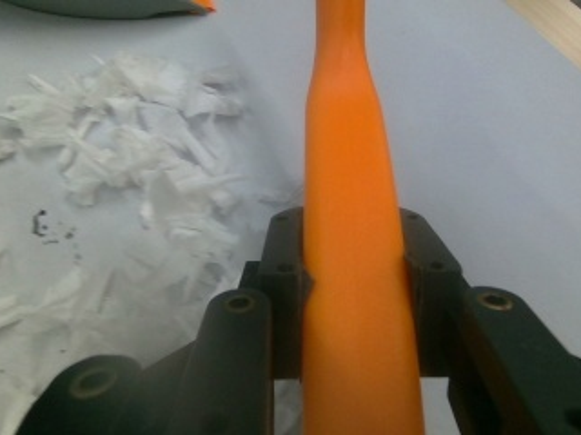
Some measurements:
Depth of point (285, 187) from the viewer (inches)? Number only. 6.9
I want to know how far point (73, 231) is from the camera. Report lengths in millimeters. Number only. 158
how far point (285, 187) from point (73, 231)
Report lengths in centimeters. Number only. 8.7
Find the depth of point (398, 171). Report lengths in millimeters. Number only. 185
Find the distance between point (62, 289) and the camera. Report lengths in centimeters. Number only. 14.6
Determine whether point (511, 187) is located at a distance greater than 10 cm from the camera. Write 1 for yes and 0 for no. 1
